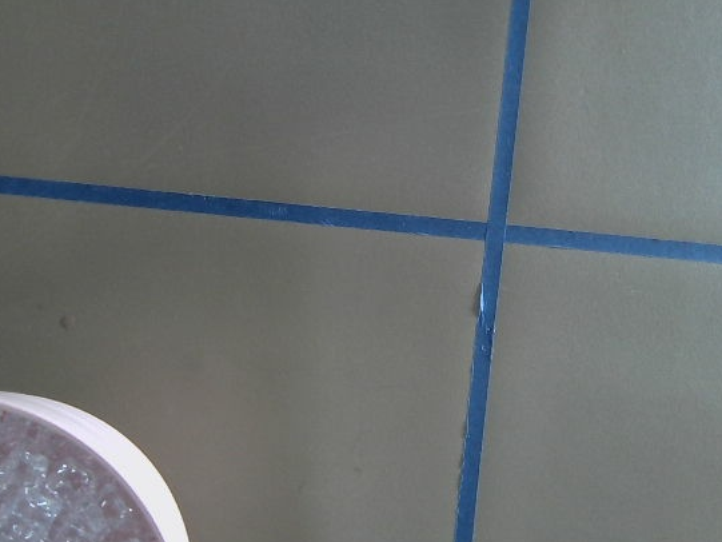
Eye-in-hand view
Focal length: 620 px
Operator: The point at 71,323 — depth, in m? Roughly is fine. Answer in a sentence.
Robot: In this image, the depth of the point at 71,323 is roughly 0.34 m.
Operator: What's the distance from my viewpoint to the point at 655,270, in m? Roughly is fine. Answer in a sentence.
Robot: The point at 655,270 lies at roughly 0.35 m from the camera.
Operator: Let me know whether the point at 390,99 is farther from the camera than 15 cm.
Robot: yes
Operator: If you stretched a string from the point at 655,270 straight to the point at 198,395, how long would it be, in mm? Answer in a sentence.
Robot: The segment joining the point at 655,270 and the point at 198,395 has a length of 267 mm.
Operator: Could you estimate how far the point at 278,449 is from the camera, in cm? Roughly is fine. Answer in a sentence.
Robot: The distance between the lens and the point at 278,449 is 35 cm.
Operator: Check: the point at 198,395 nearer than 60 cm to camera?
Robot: yes
